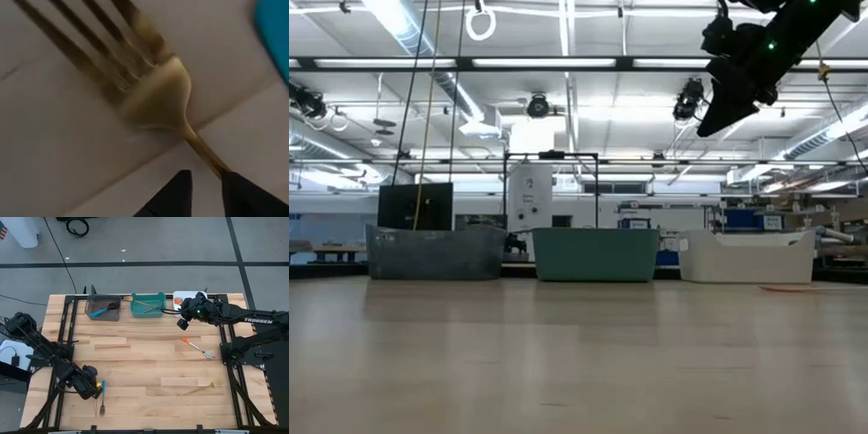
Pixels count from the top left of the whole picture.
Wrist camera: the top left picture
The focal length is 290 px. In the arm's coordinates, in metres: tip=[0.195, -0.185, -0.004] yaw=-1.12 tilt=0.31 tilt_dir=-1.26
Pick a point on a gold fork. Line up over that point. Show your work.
Gold fork: at (131, 73)
Spot straight below the gripper: (198, 168)
Error right in the picture: about -0.026 m
Error up in the picture: about 0.042 m
Picture right, in the arm's axes = (cos(yaw), sin(yaw)) = (cos(-1.12), sin(-1.12)) = (0.436, -0.900)
Picture up, in the arm's axes = (-sin(yaw), cos(yaw)) = (0.900, 0.436)
Move = error right * picture right + error up * picture up = -0.026 * (0.436, -0.900) + 0.042 * (0.900, 0.436) = (0.026, 0.042) m
Target = tip + move = (0.195, -0.185) + (0.026, 0.042) = (0.221, -0.143) m
Length of the move = sqrt(0.026^2 + 0.042^2) = 0.049 m
Lined up before moving (within 0.02 m)? 0.049 >= 0.02, so no
